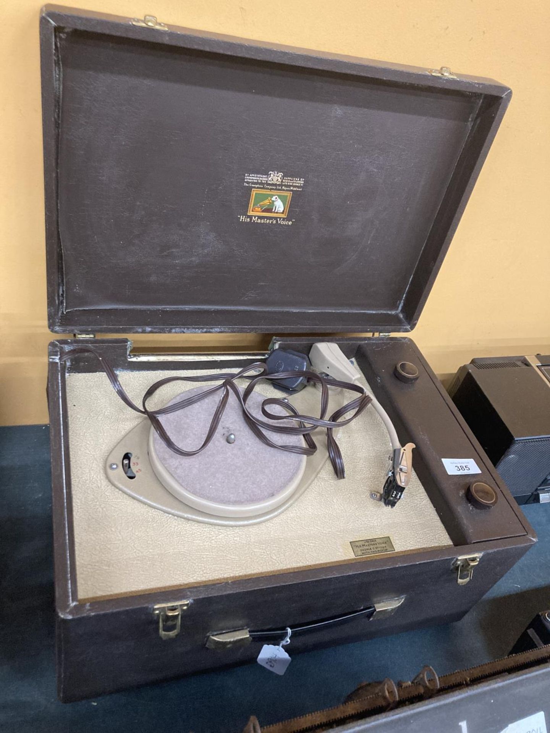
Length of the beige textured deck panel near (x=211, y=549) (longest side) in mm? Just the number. 344
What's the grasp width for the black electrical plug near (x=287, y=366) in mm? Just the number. 47
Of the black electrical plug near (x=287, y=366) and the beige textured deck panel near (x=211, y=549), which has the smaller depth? beige textured deck panel
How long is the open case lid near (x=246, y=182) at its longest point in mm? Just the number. 404
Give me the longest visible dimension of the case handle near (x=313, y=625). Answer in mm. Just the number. 188
